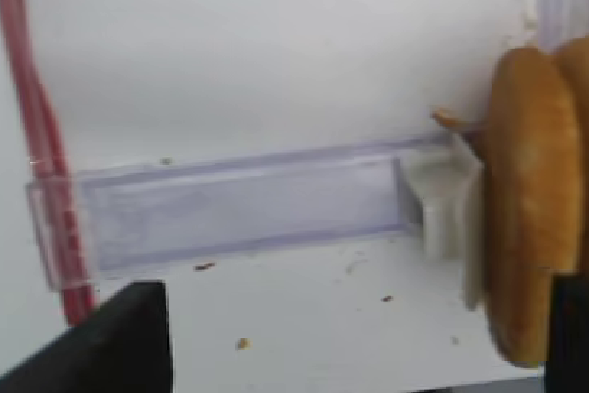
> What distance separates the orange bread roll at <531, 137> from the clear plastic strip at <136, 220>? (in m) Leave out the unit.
0.144
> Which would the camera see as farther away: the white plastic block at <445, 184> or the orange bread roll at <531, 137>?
white plastic block
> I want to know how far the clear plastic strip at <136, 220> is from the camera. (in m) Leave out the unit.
0.244
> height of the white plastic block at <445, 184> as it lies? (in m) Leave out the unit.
0.058
